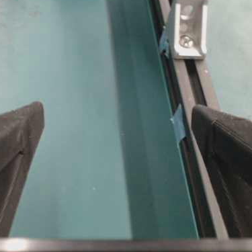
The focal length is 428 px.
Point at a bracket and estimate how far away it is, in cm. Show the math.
Position in the image: (190, 26)
Endpoints: (166, 24), (206, 26)
Size in the image = sqrt((206 - 166)^2 + (26 - 24)^2) = 40 px
Actual size: about 2.3 cm
Depth = focal length * actual size / size in the image = 428 * 2.3 / 40 = 24.6 cm
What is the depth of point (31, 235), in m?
0.204
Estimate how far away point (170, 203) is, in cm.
22.3
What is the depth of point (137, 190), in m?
0.226
